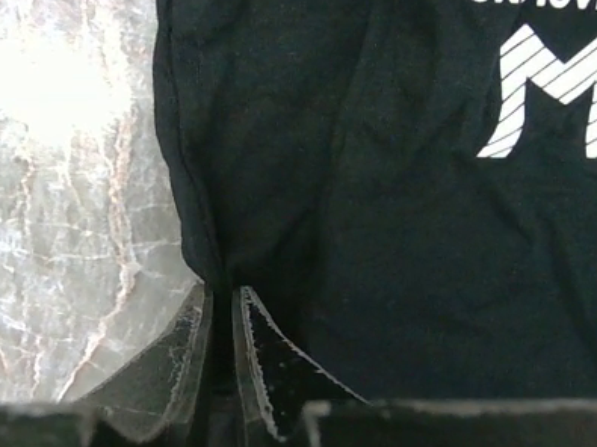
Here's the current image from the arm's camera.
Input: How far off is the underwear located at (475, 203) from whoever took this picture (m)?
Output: 0.14 m
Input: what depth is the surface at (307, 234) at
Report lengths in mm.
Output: 143 mm
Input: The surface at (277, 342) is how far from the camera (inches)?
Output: 4 in
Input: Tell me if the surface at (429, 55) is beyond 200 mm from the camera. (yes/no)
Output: no
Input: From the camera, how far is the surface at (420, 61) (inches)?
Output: 5 in
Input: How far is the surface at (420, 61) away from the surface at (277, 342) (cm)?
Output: 7 cm
